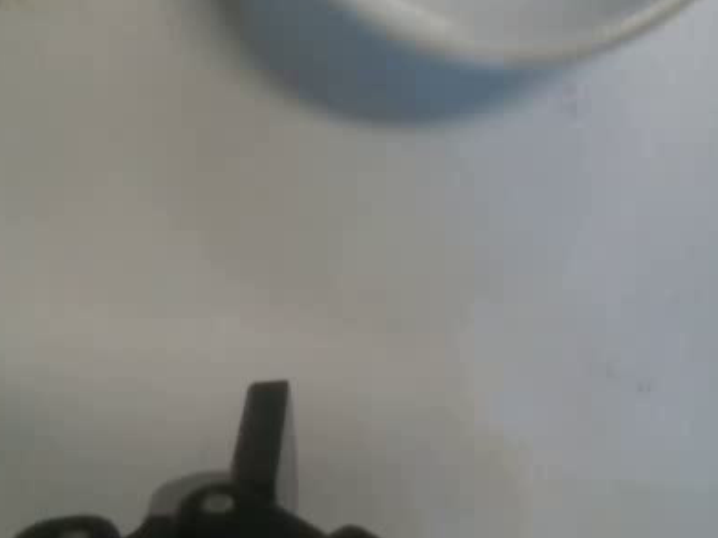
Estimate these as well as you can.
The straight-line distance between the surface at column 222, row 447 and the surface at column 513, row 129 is 134 mm.
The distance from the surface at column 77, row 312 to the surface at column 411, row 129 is 118 mm.
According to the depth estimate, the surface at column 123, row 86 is 338 mm from the camera.
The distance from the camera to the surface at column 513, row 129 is 343 mm.
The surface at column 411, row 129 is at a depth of 342 mm.
